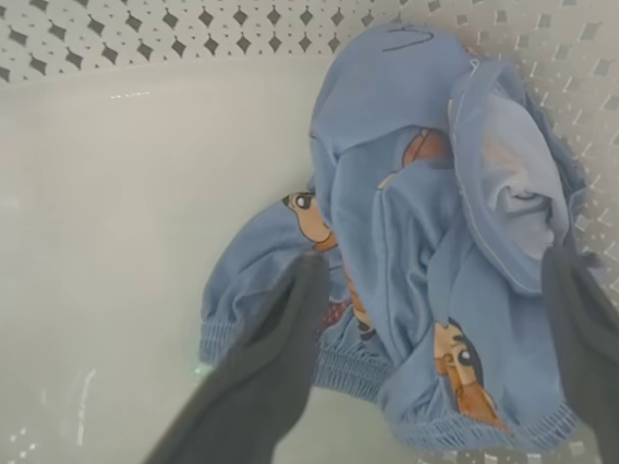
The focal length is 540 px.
Q: Tell me the distance from the viewpoint to pixel x=378, y=203.
A: Around 14.1 cm.
Q: Is pixel x=58, y=295 at less than 50 cm from the camera?
A: Yes.
Q: how far away is pixel x=8, y=214 from pixel x=424, y=78
A: Around 18.1 cm.
Q: How far are pixel x=84, y=102 and pixel x=378, y=203 from each other?
A: Around 14.1 cm.
Q: Need to know if pixel x=424, y=284 is further from the camera than pixel x=84, y=102.
A: No.
Q: Distance of pixel x=8, y=214 from the lens?
A: Around 24.3 cm.
Q: Distance from pixel x=329, y=162 to pixel x=424, y=284?
A: Around 4.4 cm.
Q: Tell me how far into the scene pixel x=424, y=78 sits, measured from the camera.
A: Around 14.3 cm.
